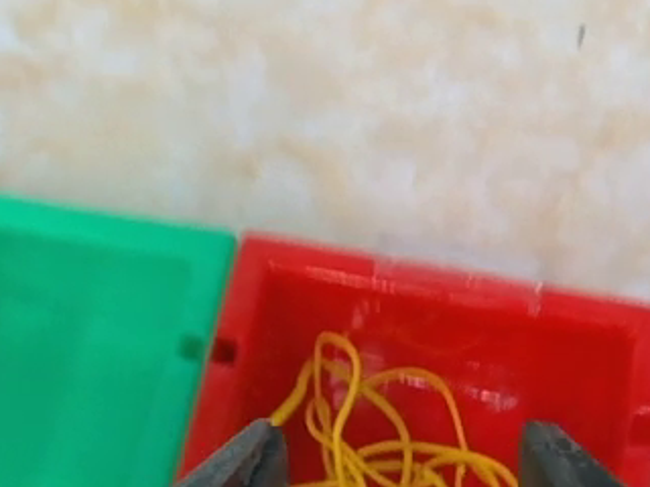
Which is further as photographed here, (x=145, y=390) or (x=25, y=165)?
(x=25, y=165)

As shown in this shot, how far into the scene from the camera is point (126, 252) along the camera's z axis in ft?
0.835

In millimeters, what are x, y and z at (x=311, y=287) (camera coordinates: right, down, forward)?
(-3, 12, 243)

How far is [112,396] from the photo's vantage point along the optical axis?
1.014 feet

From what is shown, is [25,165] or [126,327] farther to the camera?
[25,165]

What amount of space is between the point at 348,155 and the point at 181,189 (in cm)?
6.5

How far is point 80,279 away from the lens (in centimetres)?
28.3

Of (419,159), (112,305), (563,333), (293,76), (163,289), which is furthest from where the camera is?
(293,76)

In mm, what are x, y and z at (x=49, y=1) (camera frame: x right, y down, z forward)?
(-113, -100, 392)

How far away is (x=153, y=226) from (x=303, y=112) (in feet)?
0.390

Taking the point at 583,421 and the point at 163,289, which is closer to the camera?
the point at 583,421

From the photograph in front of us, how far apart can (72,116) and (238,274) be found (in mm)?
157

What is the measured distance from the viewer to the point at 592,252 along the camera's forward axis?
317 mm

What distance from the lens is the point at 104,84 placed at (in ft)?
1.220

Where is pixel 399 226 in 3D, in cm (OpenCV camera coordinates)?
(2.8, -0.6, 33.0)

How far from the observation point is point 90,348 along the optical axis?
1.036 feet

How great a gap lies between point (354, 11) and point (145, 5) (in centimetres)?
8.8

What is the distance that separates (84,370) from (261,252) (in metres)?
0.105

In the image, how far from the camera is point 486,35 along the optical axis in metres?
0.361

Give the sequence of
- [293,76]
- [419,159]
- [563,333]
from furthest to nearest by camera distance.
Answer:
[293,76] > [419,159] > [563,333]

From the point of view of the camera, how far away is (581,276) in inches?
12.34

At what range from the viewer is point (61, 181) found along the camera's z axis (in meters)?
0.356

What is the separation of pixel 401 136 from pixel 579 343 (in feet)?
0.445
